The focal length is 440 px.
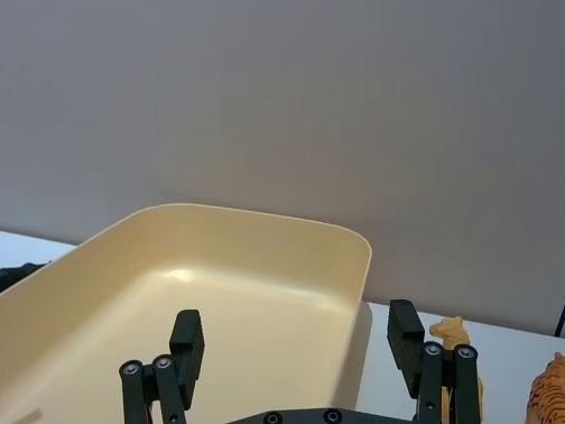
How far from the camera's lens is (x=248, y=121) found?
17.43 inches

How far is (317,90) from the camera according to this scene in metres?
0.41

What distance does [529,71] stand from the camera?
35.7 cm

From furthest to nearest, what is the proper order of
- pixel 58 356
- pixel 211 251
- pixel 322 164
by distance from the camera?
1. pixel 211 251
2. pixel 322 164
3. pixel 58 356

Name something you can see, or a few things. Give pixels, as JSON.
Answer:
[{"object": "tiger", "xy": [563, 417]}]

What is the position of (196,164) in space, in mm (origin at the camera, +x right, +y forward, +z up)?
(-92, 477, 51)

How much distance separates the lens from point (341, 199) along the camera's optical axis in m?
0.44

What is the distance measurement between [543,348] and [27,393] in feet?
1.51

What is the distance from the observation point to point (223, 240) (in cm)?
47.5

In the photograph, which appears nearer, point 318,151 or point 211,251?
point 318,151

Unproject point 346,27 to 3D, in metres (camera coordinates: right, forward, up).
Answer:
(0.056, 0.385, 0.160)

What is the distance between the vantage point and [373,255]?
17.87 inches

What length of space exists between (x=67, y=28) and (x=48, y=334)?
0.31 m

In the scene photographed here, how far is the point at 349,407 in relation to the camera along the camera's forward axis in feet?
1.13

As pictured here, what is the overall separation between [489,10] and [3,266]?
0.56 m

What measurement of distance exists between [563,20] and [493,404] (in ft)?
1.02

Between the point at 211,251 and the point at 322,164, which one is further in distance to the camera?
the point at 211,251

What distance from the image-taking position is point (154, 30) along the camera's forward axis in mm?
438
